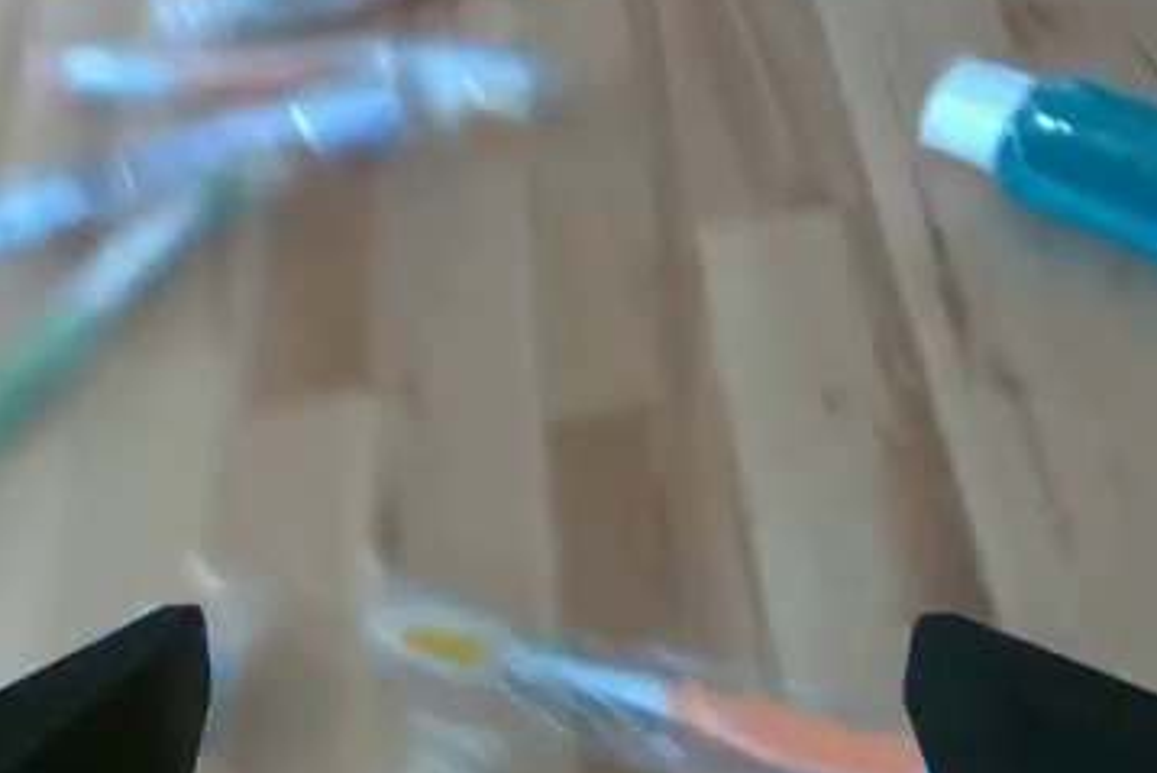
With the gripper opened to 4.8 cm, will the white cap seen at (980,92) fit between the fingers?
yep
